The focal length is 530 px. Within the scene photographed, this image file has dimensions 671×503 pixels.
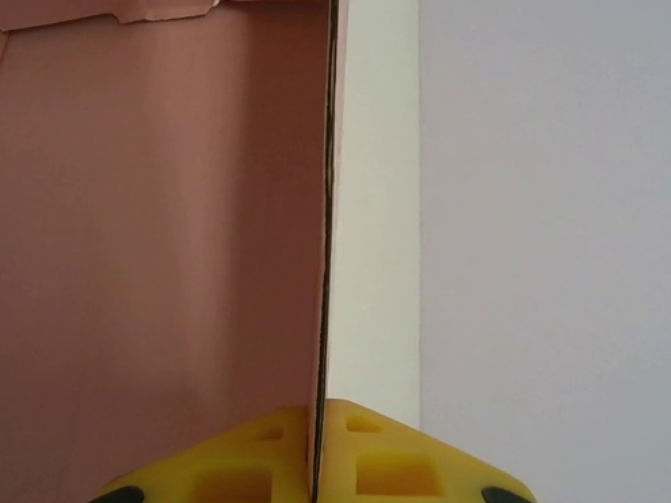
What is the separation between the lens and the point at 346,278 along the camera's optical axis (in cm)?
37.4

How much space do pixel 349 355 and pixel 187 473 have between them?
31.5 centimetres

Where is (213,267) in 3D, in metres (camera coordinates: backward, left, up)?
(-0.153, 0.036, -0.005)

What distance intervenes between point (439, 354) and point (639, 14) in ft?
1.14

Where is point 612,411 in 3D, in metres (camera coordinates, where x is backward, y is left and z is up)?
(-0.479, -0.241, -0.139)

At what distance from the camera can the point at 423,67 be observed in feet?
1.72

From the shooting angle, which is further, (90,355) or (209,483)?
(90,355)

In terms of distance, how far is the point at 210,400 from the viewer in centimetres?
14.4

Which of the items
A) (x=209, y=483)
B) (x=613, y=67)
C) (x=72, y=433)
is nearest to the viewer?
(x=209, y=483)

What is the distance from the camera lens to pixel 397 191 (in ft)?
1.55

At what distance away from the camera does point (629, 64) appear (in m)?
0.45

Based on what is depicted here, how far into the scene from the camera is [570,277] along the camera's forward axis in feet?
1.59

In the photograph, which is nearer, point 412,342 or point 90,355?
point 90,355

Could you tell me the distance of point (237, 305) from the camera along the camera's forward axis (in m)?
0.15

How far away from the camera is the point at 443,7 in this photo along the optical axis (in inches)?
20.15

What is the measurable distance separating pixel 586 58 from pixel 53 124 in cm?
44.8

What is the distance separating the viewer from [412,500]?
63mm

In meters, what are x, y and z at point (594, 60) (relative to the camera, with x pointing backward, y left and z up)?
(-0.459, -0.223, 0.165)

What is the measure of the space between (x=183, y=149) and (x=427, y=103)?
40.8 centimetres

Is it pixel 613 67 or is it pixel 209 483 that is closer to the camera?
pixel 209 483

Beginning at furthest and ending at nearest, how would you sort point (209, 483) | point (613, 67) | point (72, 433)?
point (613, 67) > point (72, 433) > point (209, 483)

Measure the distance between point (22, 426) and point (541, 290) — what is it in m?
0.45

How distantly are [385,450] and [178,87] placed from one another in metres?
0.13
